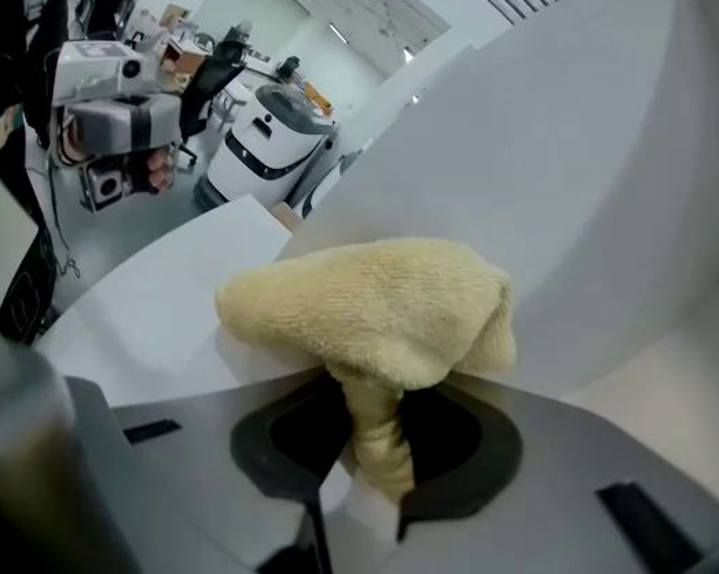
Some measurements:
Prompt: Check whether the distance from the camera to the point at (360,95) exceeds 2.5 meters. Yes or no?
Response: yes

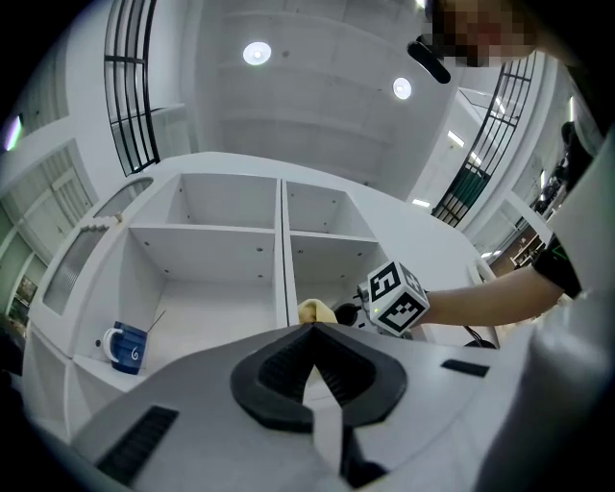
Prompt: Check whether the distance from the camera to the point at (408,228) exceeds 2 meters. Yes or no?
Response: no

